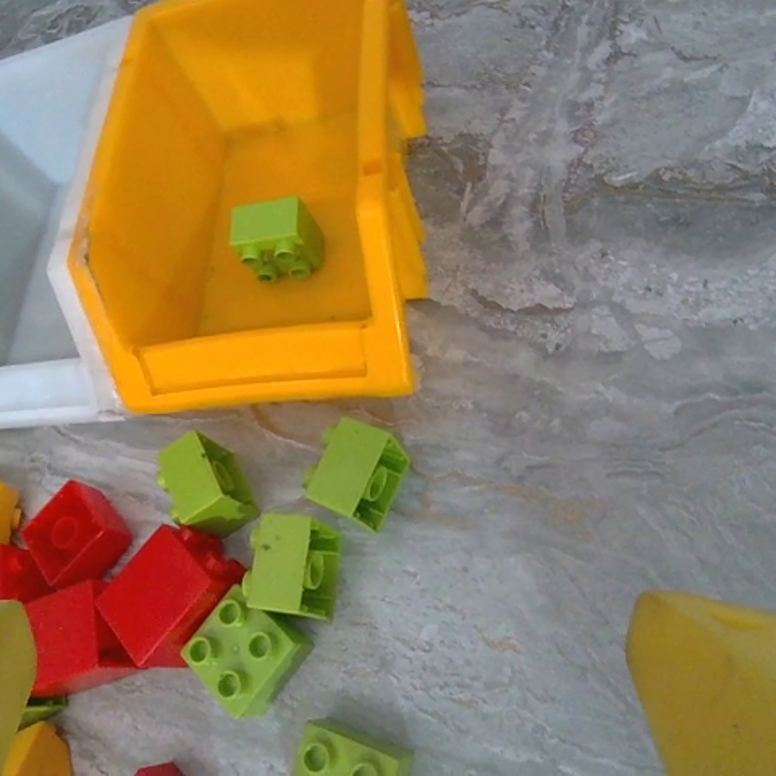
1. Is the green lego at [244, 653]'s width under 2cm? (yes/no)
no
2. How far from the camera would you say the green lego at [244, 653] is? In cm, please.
It's 21.3cm away.
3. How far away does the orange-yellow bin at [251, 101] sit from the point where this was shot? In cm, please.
I'd estimate 31.8cm.
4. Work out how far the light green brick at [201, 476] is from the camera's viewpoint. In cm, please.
23.3cm.
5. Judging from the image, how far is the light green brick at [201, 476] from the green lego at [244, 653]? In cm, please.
The distance is about 6.4cm.
